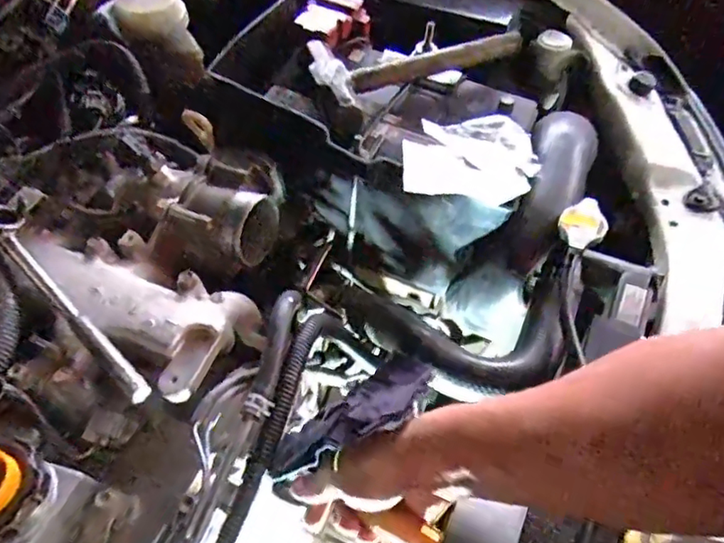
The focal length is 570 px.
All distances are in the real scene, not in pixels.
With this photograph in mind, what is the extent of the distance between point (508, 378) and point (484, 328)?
4.79 inches

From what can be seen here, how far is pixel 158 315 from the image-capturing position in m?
0.451

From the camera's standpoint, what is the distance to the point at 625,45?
0.760 m

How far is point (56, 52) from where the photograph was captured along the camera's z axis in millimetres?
601

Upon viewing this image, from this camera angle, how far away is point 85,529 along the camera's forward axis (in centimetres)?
39.5

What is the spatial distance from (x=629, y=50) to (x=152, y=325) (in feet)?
2.294

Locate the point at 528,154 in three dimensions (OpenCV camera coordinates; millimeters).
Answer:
(165, -116, 565)

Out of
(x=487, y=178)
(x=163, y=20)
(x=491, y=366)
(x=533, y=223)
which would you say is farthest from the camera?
(x=163, y=20)

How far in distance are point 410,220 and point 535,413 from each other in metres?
0.312

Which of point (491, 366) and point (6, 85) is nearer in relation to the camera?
point (491, 366)

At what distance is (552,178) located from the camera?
0.628 m

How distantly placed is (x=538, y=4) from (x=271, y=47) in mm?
391

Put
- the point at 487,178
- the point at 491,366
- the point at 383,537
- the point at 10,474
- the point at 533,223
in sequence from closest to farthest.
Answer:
the point at 10,474 < the point at 383,537 < the point at 491,366 < the point at 487,178 < the point at 533,223

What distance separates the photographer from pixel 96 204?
0.557 meters

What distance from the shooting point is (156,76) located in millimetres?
702

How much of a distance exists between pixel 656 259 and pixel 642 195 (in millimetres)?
78

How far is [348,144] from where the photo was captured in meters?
0.568

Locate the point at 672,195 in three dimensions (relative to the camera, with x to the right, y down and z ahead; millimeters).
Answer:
(350, -85, 640)

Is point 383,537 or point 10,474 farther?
point 383,537

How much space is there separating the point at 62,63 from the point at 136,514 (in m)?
0.467

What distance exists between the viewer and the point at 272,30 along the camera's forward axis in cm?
64.2

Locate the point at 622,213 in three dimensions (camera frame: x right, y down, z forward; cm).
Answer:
(29.0, -6.5, 63.2)
